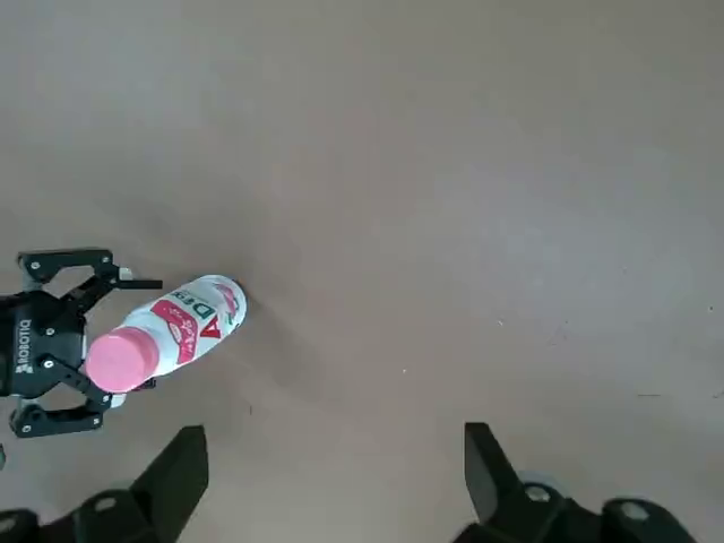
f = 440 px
<question>Locate a bottle with one point.</question>
<answer><187, 320></answer>
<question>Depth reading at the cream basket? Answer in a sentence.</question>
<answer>This photo doesn't show any cream basket.</answer>
<question>Tell me the distance between the camera and the surface at <132, 524>. Answer in a sentence.</question>
<answer>Relative to the camera, the surface at <132, 524> sits at a depth of 8.7 centimeters.</answer>
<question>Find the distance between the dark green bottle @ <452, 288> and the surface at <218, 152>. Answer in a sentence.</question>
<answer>I can't find the dark green bottle in this picture.</answer>
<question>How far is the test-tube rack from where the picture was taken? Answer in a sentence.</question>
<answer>I can't see the test-tube rack here.</answer>
